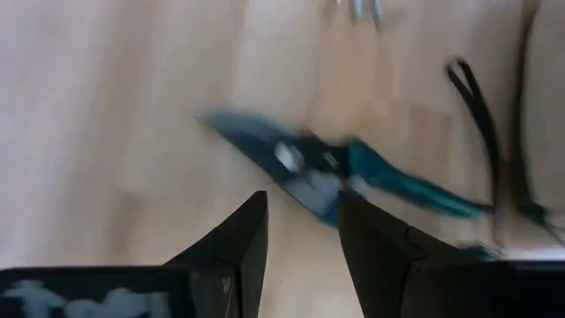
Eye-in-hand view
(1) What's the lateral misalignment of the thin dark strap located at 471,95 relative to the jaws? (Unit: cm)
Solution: 11.1 cm right
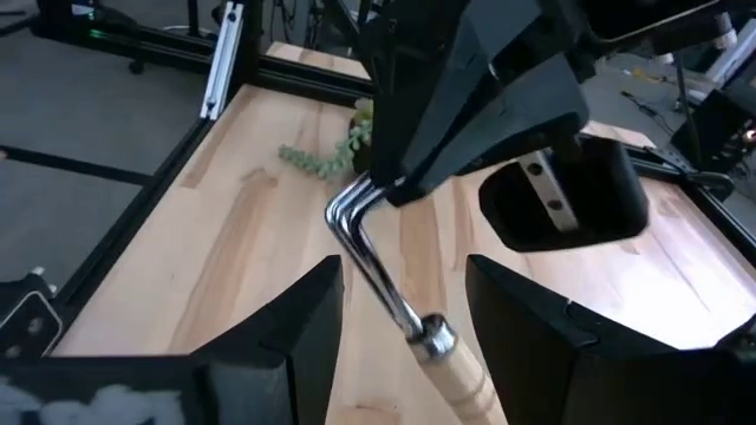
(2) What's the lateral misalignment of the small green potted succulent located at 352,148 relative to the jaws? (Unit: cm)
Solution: 3.6 cm left
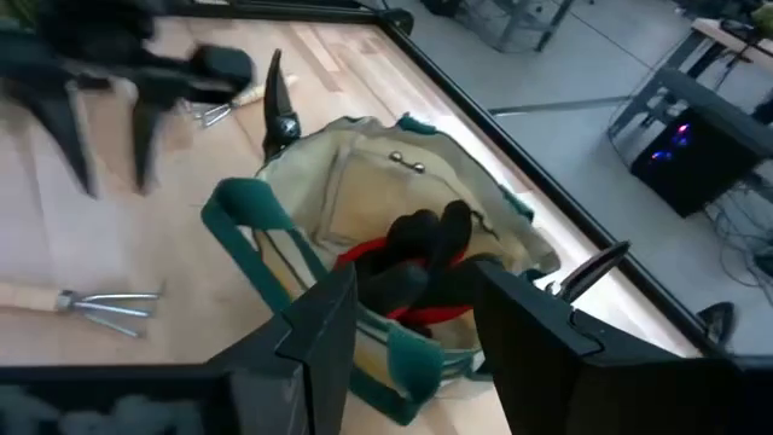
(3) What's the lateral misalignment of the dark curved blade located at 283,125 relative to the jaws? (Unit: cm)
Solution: 7.7 cm left
